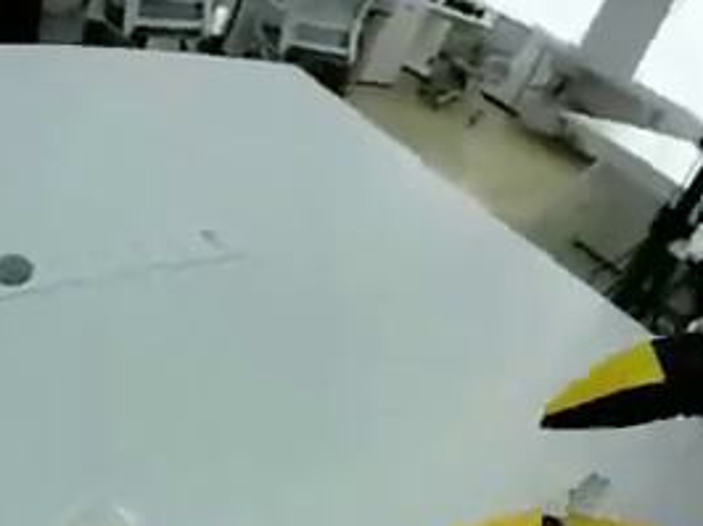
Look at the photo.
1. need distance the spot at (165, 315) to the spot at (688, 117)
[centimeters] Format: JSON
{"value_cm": 465.5}
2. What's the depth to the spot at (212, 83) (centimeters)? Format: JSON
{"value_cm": 95.8}
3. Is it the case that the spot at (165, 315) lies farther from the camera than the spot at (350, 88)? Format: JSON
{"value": false}
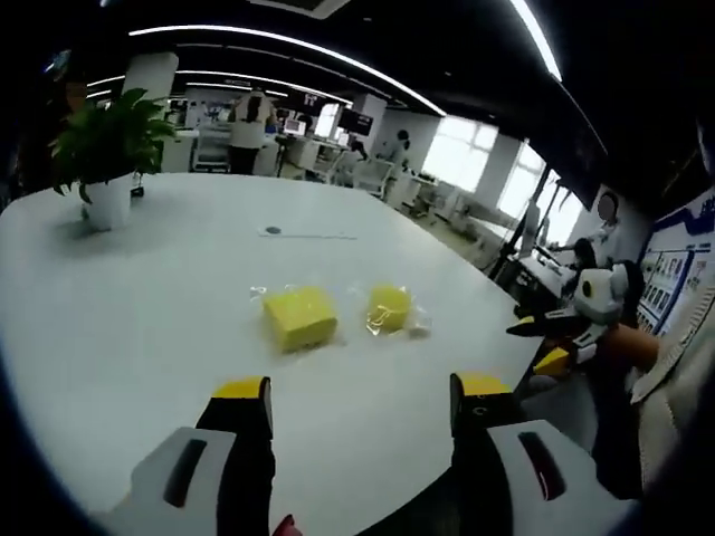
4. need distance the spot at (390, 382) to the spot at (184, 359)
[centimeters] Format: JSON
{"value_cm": 28.1}
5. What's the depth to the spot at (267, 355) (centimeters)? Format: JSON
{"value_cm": 28.1}
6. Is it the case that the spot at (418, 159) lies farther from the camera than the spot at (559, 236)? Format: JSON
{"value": true}
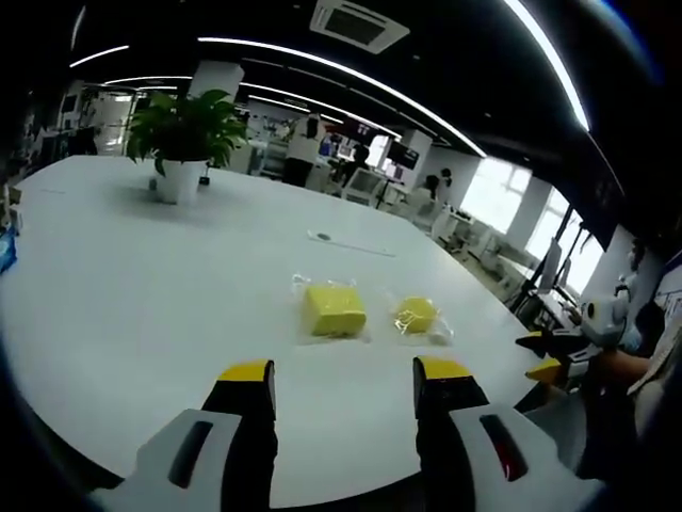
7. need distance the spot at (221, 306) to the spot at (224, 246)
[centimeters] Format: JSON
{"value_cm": 18.1}
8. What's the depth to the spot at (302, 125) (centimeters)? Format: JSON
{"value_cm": 251.8}
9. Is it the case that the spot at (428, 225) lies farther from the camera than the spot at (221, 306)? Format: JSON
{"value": true}
